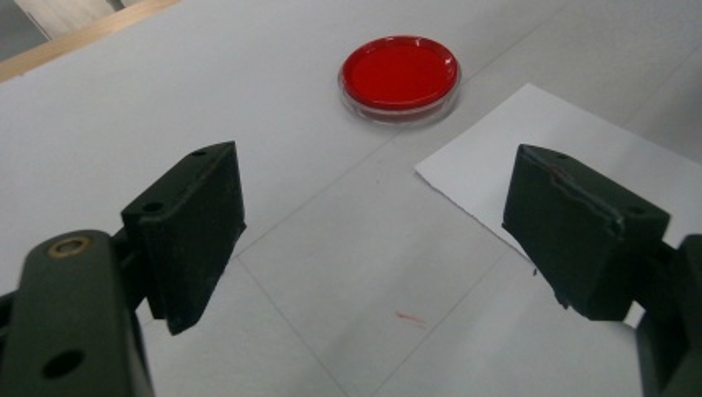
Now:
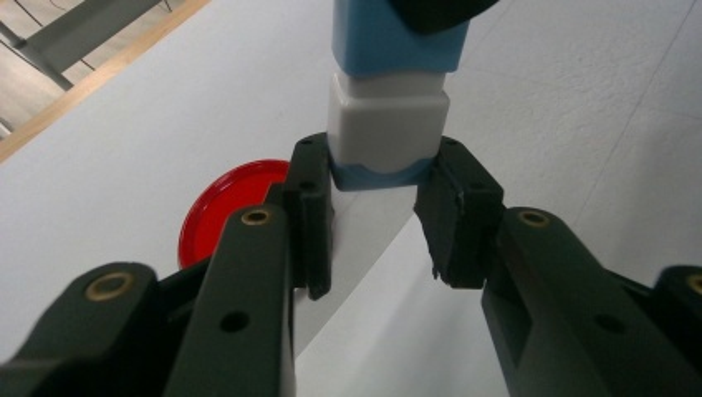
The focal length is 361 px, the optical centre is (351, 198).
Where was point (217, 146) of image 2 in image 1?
[353, 31]
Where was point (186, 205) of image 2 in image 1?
[330, 63]
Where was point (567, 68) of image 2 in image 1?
[643, 23]
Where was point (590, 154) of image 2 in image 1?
[655, 74]
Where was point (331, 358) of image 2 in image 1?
[459, 157]
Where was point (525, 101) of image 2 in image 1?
[609, 38]
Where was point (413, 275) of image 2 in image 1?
[519, 122]
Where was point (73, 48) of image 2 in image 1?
out of view
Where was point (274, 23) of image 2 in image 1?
out of view
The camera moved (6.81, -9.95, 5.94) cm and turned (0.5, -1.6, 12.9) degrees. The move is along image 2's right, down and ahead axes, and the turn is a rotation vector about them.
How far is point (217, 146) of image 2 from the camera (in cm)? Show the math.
In image 1: (353, 31)
Lens distortion: small
Corrected for the turn = (353, 31) rotated by (-0.5, 1.6, -12.9) degrees = (326, 38)
Shift in x = 326 − 217 = 109 px
Pixels from centre = 326 − 351 = -25 px
Depth = (focal length × move right − pixels from centre × move ahead) ÷ shift = (361 × 6.81 − (-25) × 5.94) ÷ 109 = (2458.41 − (-148.5)) ÷ 109 = 2606.91 ÷ 109 = 23.9 cm
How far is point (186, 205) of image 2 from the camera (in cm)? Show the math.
In image 1: (330, 63)
Lens distortion: small
Corrected for the turn = (330, 63) rotated by (-0.5, 1.6, -12.9) degrees = (311, 74)
Shift in y = 74 − 205 = -131 px
Pixels from centre = 74 − 198 = -124 px
Depth = (focal length × move down − pixels from centre × move ahead) ÷ shift = (361 × (-9.95) − (-124) × 5.94) ÷ (-131) = (-3591.95 − (-736.56)) ÷ (-131) = -2855.39 ÷ (-131) = 21.8 cm
